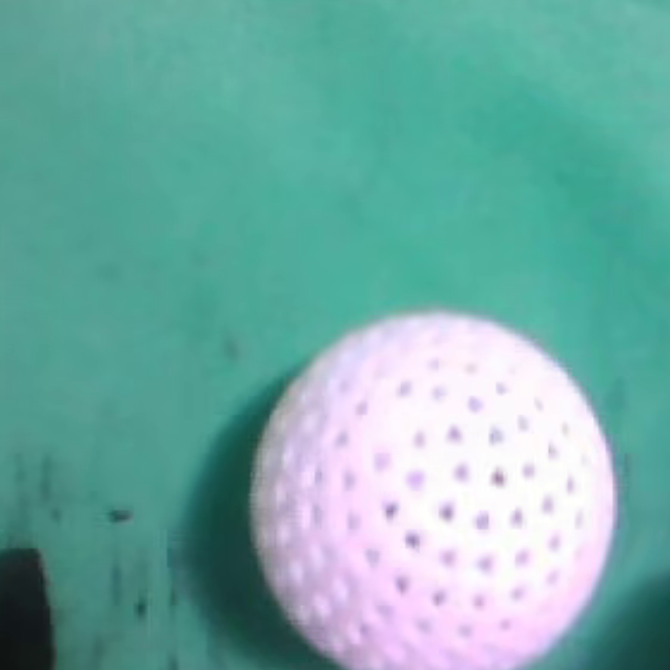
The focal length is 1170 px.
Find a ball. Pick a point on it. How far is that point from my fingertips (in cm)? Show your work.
Where the fingertips would meet: at (432, 540), depth: about 12.1 cm
Ball: at (432, 499), depth: about 11.8 cm
Forward = object depth - fingertip depth = 11.8 - 12.1 = -0.3 cm
Right of the fingertips: about 0.0 cm
Down from the fingertips: about -0.5 cm
Straight-line distance = sqrt(forward^2 + right^2 + down^2) = sqrt((-0.3)^2 + 0.0^2 + (-0.5)^2) = 0.6 cm
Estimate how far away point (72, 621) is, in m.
0.155
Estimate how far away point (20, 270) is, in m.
0.150
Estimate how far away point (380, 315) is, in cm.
15.0
